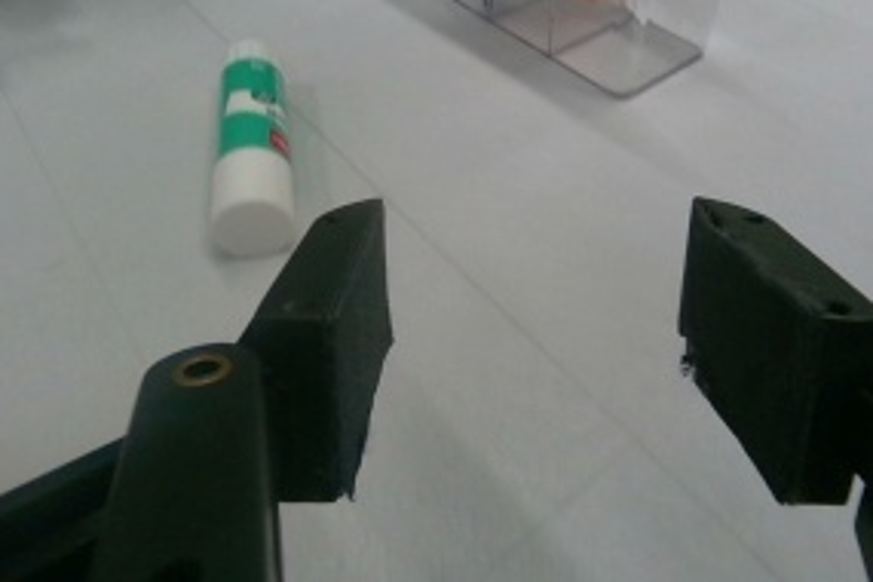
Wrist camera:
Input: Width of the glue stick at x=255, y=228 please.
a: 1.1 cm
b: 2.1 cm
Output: b: 2.1 cm
